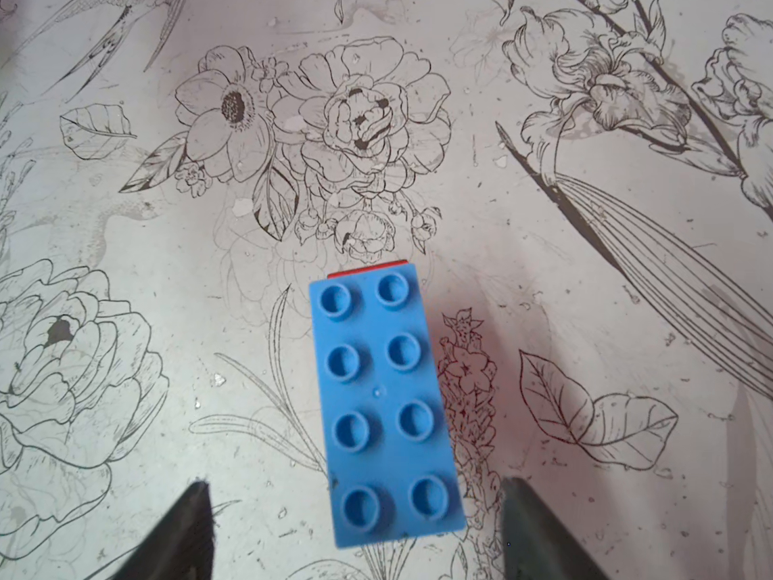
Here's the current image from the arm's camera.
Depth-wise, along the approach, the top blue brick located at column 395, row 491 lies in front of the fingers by 1.2 centimeters.
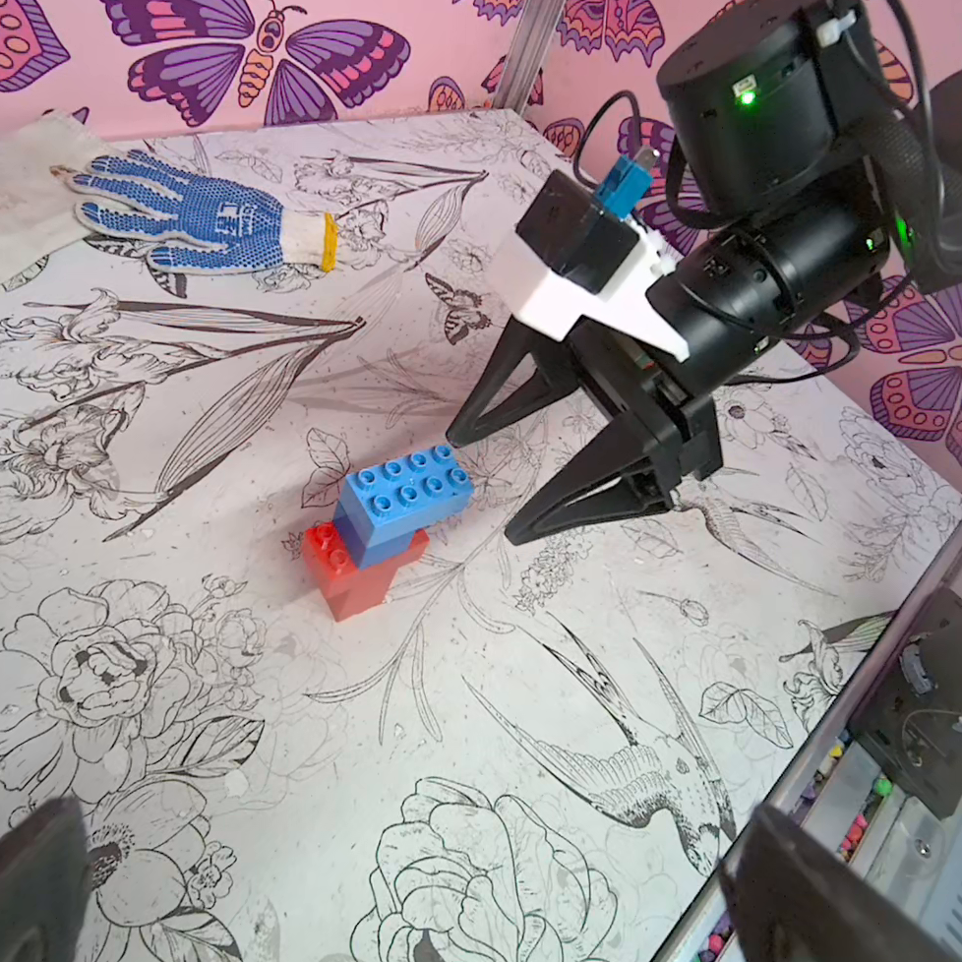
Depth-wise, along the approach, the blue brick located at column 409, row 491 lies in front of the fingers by 23.2 centimeters.
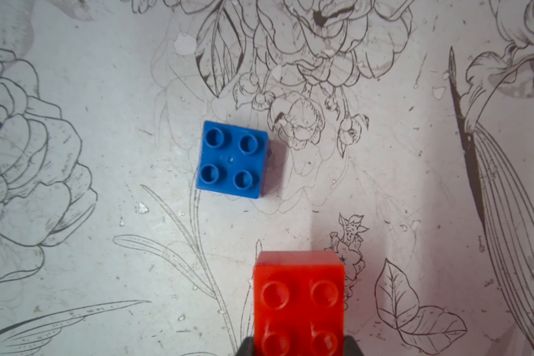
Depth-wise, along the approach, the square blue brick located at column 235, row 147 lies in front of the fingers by 5.8 centimeters.
